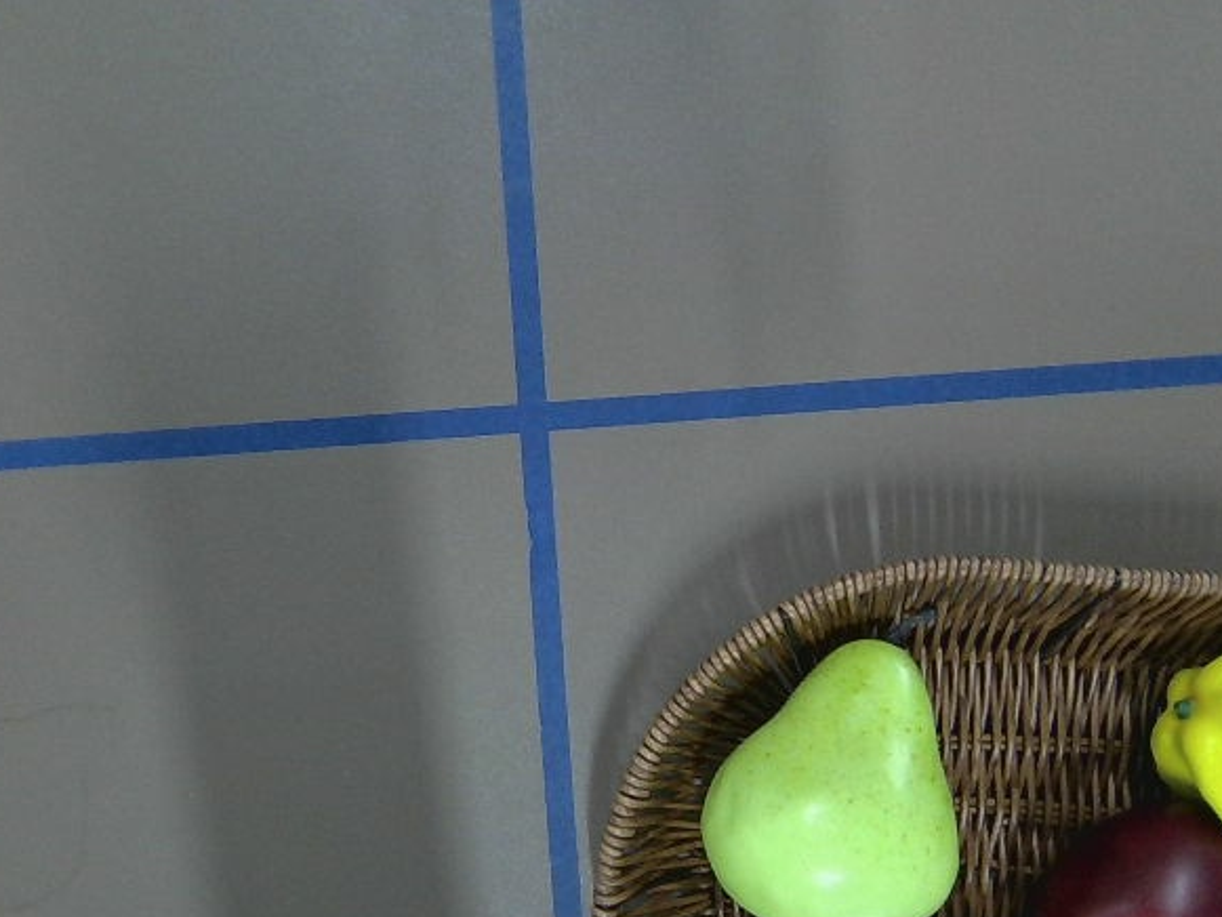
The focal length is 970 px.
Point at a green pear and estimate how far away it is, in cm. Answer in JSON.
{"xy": [831, 838], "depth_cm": 27.4}
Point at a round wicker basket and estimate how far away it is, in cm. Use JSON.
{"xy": [1046, 659], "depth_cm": 33.5}
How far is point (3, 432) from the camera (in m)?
0.337
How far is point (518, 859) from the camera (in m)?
0.350
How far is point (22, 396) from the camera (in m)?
0.336
